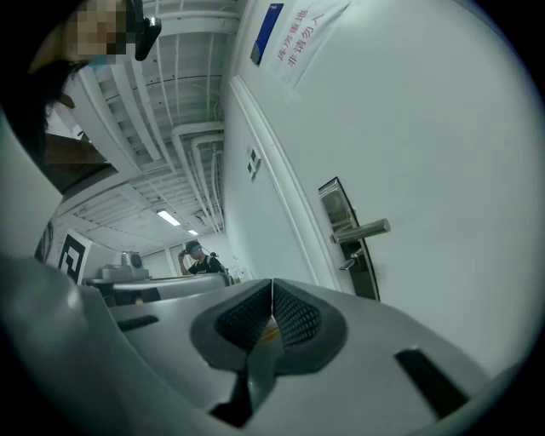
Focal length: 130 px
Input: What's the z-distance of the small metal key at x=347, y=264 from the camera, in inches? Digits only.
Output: 10.4
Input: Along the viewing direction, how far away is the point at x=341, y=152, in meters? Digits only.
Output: 0.244
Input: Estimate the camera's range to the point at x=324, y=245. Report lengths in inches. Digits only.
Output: 15.1
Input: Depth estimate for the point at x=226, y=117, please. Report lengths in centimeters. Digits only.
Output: 95.4
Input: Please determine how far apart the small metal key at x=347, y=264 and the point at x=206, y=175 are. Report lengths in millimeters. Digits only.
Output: 2249
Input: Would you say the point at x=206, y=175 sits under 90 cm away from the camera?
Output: no
